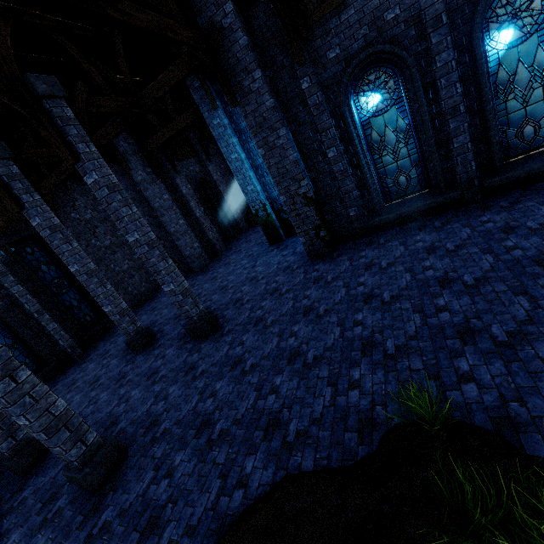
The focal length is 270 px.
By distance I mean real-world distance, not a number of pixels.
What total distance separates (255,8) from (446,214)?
7.56 metres

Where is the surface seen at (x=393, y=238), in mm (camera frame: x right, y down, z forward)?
(3615, -1002, 8117)

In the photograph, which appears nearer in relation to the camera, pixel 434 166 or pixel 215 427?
pixel 215 427

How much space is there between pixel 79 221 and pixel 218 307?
9.35 m

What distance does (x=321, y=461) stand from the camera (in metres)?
3.54

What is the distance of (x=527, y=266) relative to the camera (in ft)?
15.7

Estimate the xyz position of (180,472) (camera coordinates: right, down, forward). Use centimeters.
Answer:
(-148, 324, 440)

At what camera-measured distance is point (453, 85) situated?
6.58 m

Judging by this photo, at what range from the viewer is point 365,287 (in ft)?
21.4

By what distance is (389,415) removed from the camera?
11.7 ft

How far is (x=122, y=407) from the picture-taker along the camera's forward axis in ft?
22.6

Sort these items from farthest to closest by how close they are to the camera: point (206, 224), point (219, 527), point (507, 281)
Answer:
point (206, 224), point (507, 281), point (219, 527)

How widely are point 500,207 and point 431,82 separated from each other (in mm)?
3559

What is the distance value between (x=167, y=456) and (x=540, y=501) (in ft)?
16.5

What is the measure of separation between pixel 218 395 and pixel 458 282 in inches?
206

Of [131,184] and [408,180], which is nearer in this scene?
[408,180]

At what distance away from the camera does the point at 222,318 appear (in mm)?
8781

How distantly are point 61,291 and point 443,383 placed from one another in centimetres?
1489

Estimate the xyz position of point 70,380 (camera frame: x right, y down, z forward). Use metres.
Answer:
(-7.59, 4.07, 10.23)

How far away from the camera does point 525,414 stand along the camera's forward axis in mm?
2982

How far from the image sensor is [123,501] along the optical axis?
442cm

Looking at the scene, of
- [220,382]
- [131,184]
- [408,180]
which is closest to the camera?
[220,382]

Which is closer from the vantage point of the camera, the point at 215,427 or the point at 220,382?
the point at 215,427
